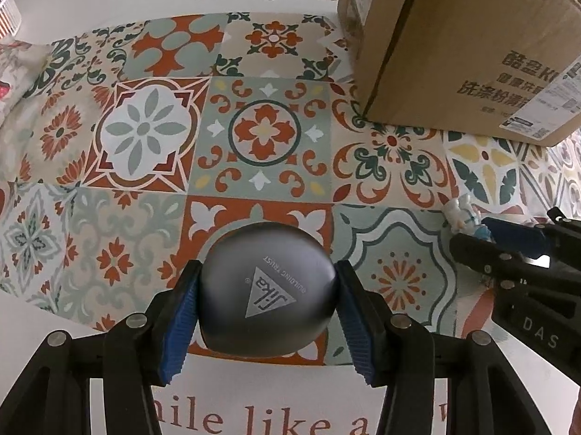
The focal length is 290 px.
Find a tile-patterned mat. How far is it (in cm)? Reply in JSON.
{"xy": [159, 121], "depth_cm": 20.6}
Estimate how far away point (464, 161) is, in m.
0.189
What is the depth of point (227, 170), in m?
0.190
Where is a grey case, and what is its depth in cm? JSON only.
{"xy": [266, 293], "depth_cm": 9.9}
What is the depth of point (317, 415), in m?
0.137
